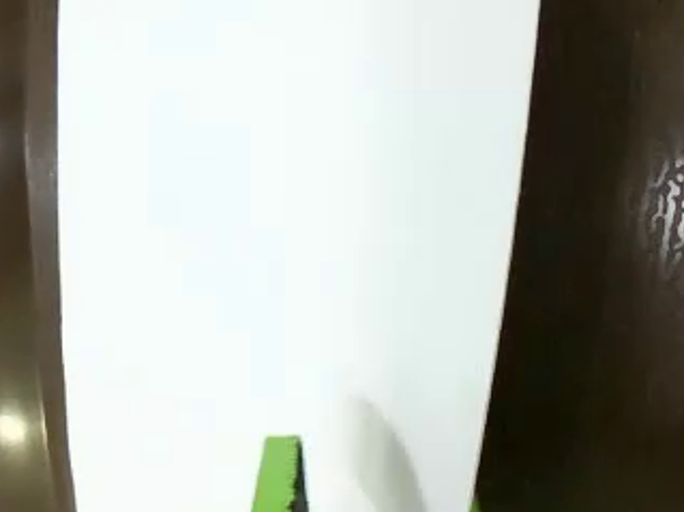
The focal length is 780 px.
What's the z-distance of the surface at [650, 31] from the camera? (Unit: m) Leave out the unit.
0.136
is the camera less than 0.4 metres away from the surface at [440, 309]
Yes.
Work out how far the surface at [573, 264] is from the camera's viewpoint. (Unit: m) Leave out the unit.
0.153
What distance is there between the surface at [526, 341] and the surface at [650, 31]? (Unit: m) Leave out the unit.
0.069
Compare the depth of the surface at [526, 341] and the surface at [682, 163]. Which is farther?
surface at [526, 341]
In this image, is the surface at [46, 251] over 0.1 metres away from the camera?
Yes.
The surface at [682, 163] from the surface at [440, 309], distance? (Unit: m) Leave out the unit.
0.058
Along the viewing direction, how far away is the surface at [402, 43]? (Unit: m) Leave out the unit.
0.159
